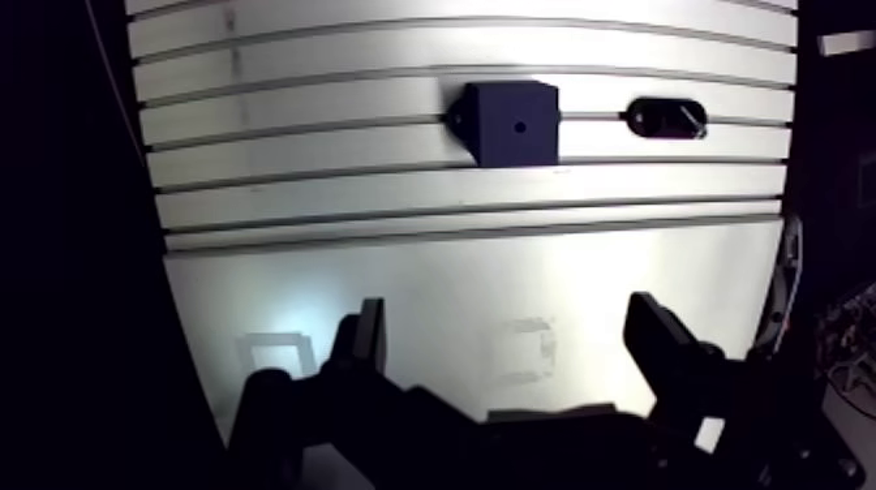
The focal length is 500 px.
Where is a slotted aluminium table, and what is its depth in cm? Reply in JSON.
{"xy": [456, 261], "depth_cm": 55.1}
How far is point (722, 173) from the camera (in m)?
0.531
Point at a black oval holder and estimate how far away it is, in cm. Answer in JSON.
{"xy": [669, 116], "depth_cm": 47.9}
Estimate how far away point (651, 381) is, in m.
0.144
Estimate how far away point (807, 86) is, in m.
1.398
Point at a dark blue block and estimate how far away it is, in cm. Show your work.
Position in the image: (511, 123)
Edges: (500, 81), (500, 167)
Apparent size = 167 − 81 = 86 px
True size ≈ 7.9 cm
Depth = focal length × true size ÷ apparent size = 500 × 7.9 ÷ 86 = 45.9 cm
